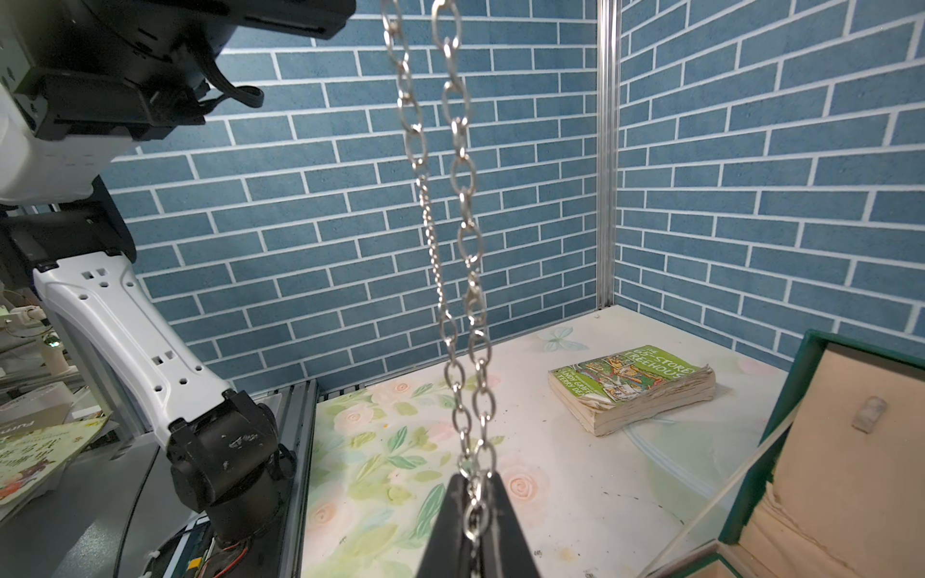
Prompt: Which of the two, the box at (x=826, y=510) or the green paperback book at (x=614, y=390), is closer to the fingers of the gripper?
A: the green paperback book
B: the box
Response: B

